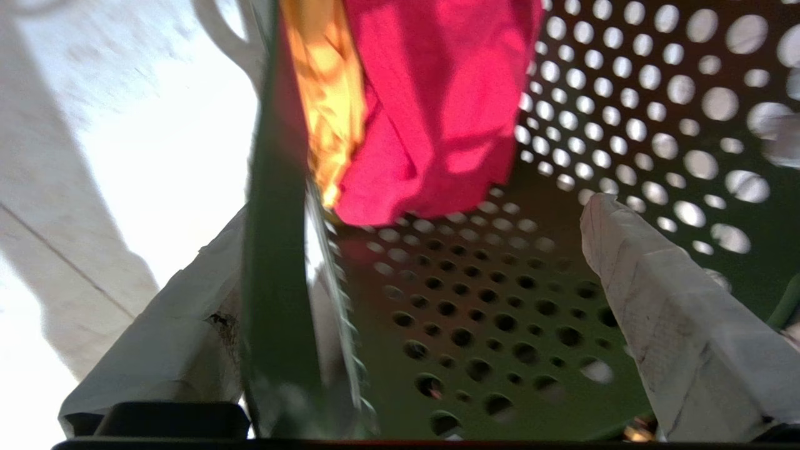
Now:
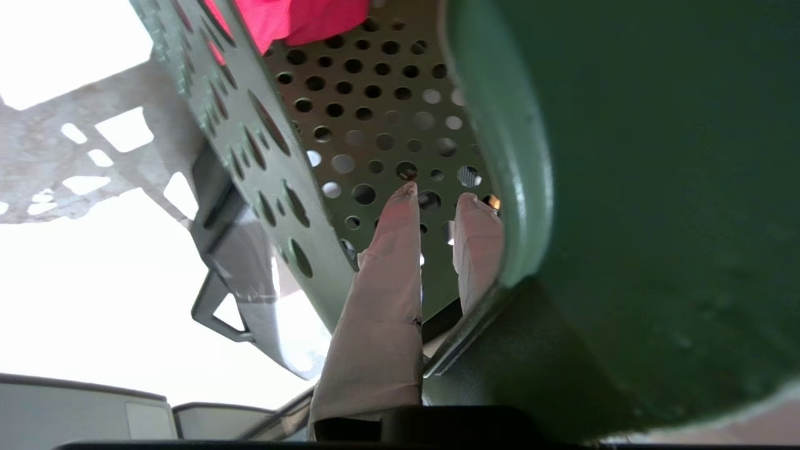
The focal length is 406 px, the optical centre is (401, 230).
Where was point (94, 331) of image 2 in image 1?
out of view
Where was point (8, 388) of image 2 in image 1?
out of view
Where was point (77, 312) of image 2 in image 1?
out of view
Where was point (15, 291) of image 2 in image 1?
out of view
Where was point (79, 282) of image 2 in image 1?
out of view
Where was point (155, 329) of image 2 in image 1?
out of view
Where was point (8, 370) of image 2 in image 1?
out of view
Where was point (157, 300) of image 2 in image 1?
out of view
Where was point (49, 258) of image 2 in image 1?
out of view
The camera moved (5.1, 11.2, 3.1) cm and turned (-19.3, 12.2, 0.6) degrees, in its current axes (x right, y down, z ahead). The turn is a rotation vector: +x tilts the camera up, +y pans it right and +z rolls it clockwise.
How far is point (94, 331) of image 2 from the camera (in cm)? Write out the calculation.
Same point in image 1: out of view, so can't triangulate
Estimated depth ~ 77.2 cm
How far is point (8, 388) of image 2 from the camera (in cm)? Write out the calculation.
Same point in image 1: out of view, so can't triangulate
Estimated depth ~ 75.4 cm
